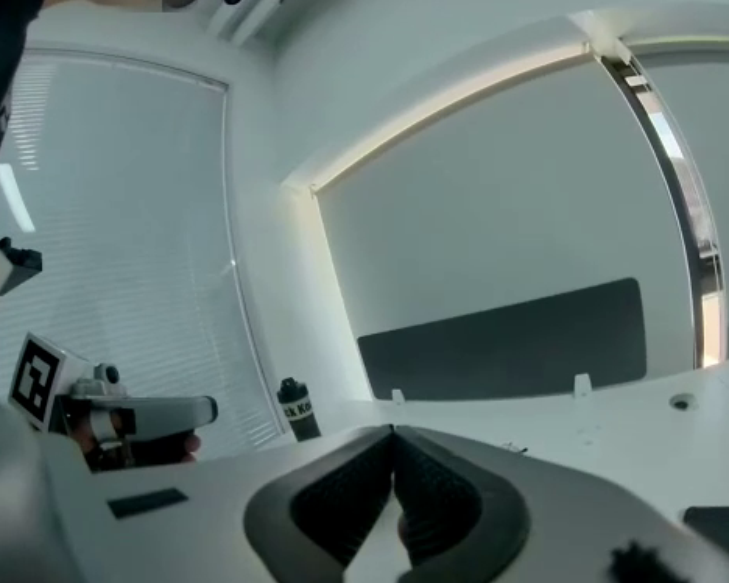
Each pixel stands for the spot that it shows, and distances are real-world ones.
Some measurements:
Estimate the distance that separates point (x=284, y=117) and point (x=192, y=323).
about 1084 mm
How far from the camera would you say point (x=232, y=162) is?
about 923 mm
Which sits further from the lens, point (x=284, y=117) or point (x=376, y=381)?
point (x=284, y=117)
Next: point (x=359, y=153) or point (x=555, y=376), which is closer to the camera?
point (x=555, y=376)
does the camera sit more than 500 mm from point (x=192, y=323)
yes
What's the camera depth reading for point (x=524, y=426)?
about 390 mm
Quick check: how far is point (x=232, y=162) from point (x=555, y=376)?
about 1372 mm
Straight-line distance, point (x=359, y=153) to point (x=376, y=381)?
about 948 mm
